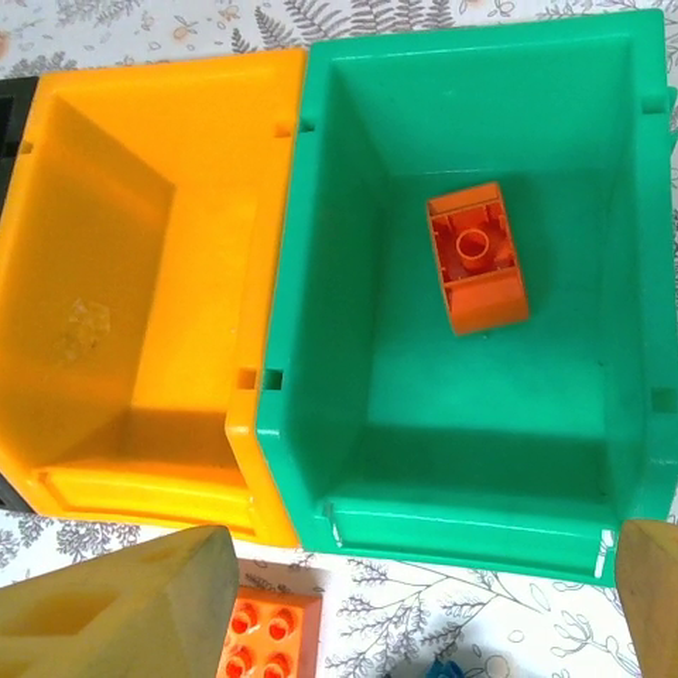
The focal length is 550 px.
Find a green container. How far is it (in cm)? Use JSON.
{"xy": [641, 355], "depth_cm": 15.1}
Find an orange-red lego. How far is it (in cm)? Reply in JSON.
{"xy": [475, 257], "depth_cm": 22.0}
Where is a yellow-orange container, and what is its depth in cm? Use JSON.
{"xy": [106, 425], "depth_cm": 25.1}
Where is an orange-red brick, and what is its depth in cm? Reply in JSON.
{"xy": [267, 637], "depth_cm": 21.1}
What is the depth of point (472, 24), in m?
0.278
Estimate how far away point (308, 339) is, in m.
0.178
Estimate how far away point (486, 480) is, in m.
0.222
